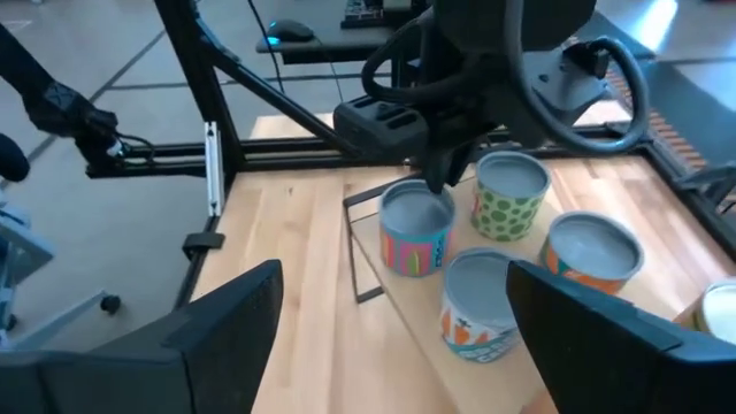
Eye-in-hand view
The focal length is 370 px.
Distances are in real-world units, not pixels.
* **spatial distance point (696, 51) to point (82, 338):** 415 cm
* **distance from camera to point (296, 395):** 41 cm
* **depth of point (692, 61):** 265 cm
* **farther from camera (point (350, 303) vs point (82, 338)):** point (82, 338)
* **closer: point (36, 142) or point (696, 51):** point (36, 142)
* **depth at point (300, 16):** 104 cm
